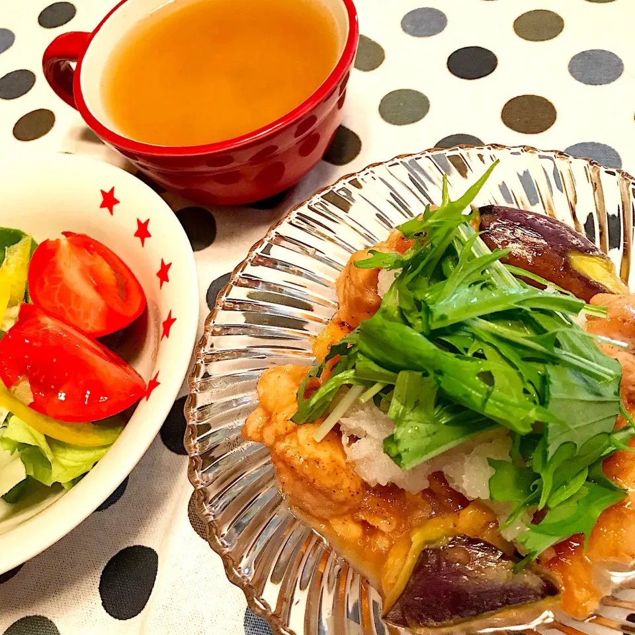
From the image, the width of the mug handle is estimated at 0.6 in.
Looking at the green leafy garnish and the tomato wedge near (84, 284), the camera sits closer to the green leafy garnish.
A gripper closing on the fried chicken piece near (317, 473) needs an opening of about 1.3 in.
